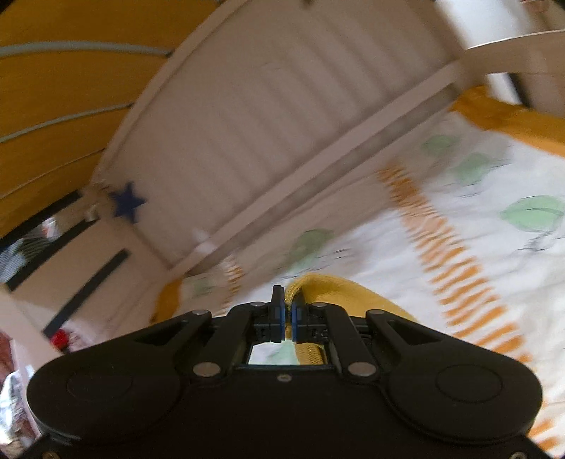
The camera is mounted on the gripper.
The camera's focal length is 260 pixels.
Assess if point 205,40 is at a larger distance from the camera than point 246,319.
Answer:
yes
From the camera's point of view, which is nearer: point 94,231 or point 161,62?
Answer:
Looks like point 161,62.
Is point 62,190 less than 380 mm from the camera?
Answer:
no
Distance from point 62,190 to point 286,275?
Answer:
Somewhere around 1153 mm.
